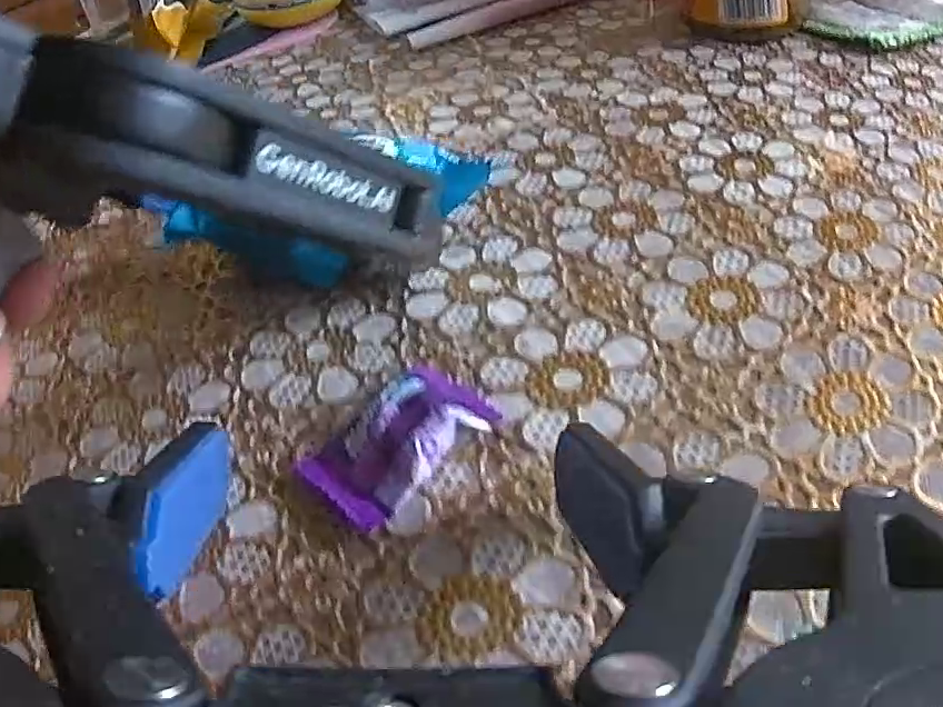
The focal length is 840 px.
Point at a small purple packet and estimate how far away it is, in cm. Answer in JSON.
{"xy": [389, 449], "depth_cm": 17.3}
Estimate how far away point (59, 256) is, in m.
0.285
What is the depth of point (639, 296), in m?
0.210
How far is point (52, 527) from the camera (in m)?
0.081
